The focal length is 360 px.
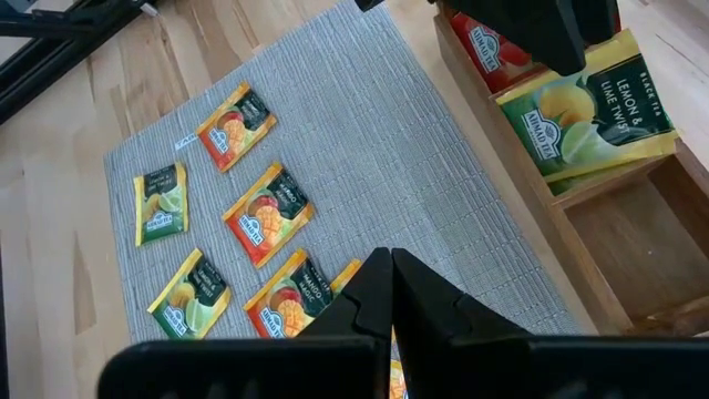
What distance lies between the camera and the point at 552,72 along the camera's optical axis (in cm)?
21.6

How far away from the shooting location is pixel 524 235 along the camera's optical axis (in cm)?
25.2

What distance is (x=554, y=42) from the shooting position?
165 mm

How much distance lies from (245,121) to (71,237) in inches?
9.86

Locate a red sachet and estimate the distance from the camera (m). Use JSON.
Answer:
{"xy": [495, 54], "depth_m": 0.247}

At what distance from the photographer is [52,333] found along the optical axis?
0.378 metres

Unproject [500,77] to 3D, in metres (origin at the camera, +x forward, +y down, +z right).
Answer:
(0.249, -0.085, 0.096)

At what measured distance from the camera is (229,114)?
37.0cm

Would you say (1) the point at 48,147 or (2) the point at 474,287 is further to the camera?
(1) the point at 48,147

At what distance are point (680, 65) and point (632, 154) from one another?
0.105 meters

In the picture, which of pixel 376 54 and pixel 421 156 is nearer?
pixel 421 156

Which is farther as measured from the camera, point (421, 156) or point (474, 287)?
point (421, 156)

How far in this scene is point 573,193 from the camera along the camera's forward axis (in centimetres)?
21.0

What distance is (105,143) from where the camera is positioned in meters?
0.426

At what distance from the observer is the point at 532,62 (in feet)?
0.769

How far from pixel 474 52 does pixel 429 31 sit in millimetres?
80

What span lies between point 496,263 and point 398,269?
18.9 cm

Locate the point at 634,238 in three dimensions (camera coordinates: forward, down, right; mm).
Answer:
(225, 25, 172)
